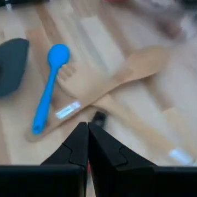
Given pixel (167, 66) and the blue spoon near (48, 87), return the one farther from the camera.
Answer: pixel (167, 66)
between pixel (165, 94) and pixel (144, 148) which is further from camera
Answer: pixel (165, 94)
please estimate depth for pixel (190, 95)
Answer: 0.364 m
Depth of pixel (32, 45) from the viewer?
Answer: 0.359 m
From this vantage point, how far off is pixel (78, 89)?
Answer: 0.323 m
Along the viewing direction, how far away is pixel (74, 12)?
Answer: 0.424 m
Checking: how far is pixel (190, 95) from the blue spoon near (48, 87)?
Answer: 0.265 m
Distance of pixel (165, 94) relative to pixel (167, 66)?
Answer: 0.068 m
